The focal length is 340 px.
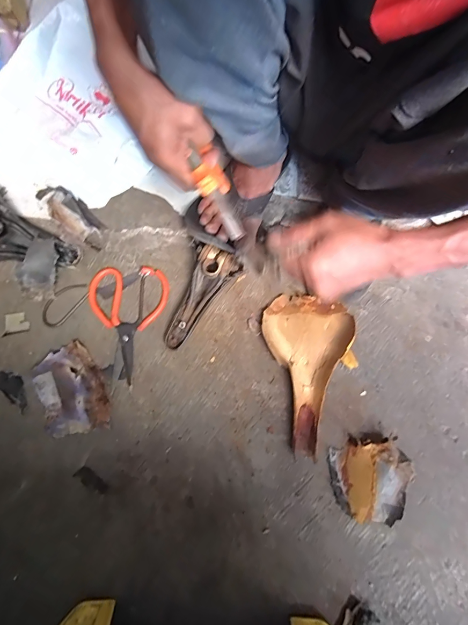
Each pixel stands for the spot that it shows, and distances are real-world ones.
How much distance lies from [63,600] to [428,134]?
64.1 cm

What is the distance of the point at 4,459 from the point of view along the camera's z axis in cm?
47.7

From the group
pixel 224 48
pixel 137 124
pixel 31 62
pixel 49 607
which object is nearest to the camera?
pixel 224 48

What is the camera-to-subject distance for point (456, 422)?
52.1 centimetres

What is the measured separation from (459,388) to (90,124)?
73.7 cm

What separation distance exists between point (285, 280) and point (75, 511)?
457 mm

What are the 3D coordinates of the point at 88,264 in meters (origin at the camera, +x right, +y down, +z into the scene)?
(-0.247, -0.083, 0.559)

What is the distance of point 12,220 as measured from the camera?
0.519 m

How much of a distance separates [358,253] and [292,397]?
0.267 m

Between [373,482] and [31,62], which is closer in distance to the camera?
[373,482]

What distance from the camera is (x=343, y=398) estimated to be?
52.5cm

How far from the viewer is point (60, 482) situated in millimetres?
473

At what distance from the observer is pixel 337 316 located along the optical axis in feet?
1.751

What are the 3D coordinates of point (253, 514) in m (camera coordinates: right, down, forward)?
(0.027, 0.282, 0.483)

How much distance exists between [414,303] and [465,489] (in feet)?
0.918

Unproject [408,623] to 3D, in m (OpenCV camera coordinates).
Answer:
(0.227, 0.405, 0.461)

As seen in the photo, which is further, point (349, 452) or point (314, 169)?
point (314, 169)

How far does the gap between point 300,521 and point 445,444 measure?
24.2cm

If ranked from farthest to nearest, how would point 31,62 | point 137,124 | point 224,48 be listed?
point 31,62 → point 137,124 → point 224,48

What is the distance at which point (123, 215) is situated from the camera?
0.581m

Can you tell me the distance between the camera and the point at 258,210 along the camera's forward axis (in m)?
0.524

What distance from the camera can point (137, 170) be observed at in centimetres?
58.5
